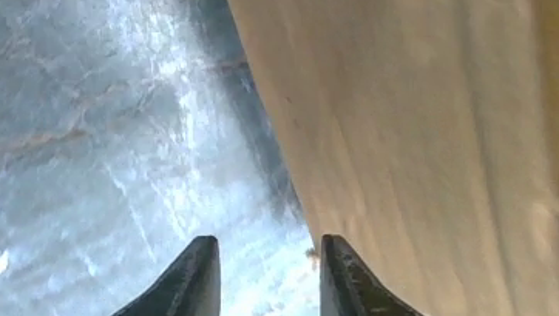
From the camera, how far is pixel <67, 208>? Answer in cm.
Close to 17 cm.
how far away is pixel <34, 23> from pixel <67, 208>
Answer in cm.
I get 5 cm.
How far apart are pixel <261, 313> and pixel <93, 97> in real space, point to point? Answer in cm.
approx 9 cm
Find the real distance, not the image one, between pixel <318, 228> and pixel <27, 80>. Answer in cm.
About 9 cm, straight-line.
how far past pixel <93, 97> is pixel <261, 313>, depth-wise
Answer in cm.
Roughly 5 cm.
